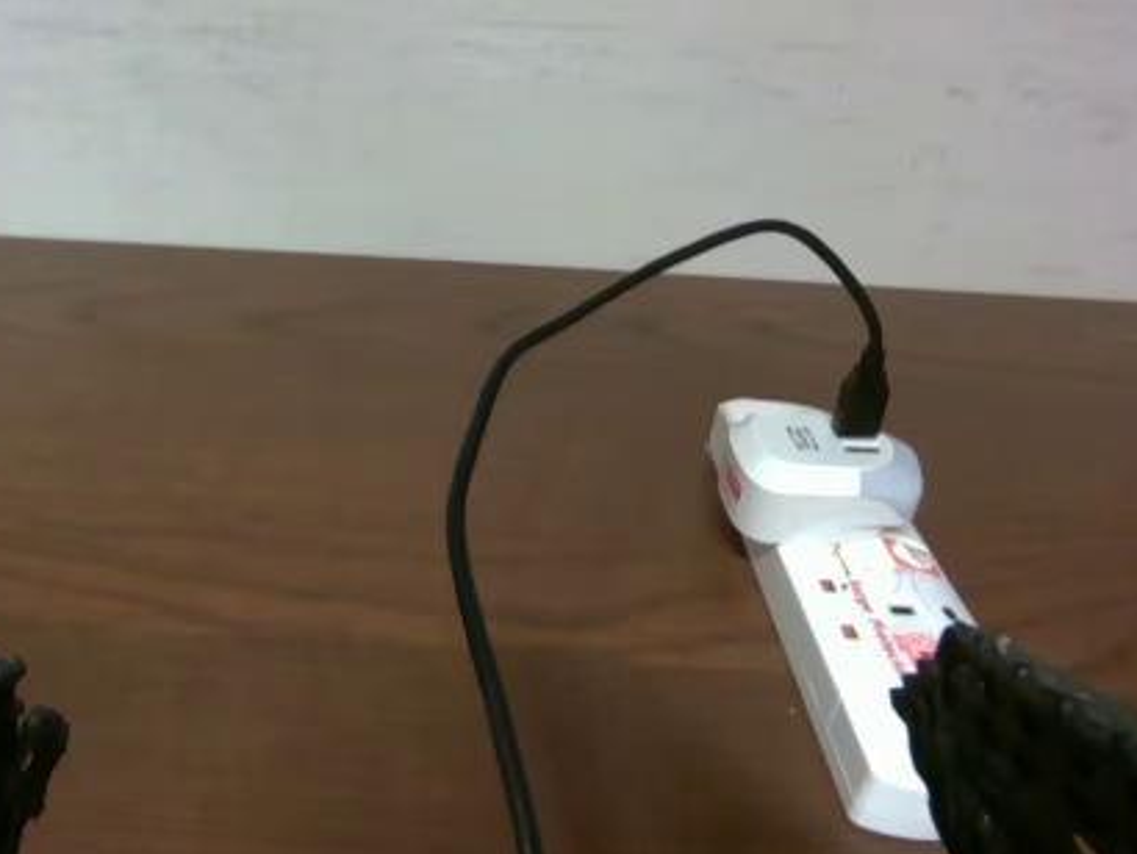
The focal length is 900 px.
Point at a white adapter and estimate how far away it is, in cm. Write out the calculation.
Position in the image: (819, 489)
Endpoints: (781, 640), (940, 576)
Apparent size = √((940 - 781)² + (640 - 576)²) = 171 px
Physical size ≈ 6.1 cm
Distance = focal length × physical size / apparent size = 900 × 6.1 / 171 = 32.1 cm
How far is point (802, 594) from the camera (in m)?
0.32
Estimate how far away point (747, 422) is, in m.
0.38
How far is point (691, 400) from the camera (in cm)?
46.8
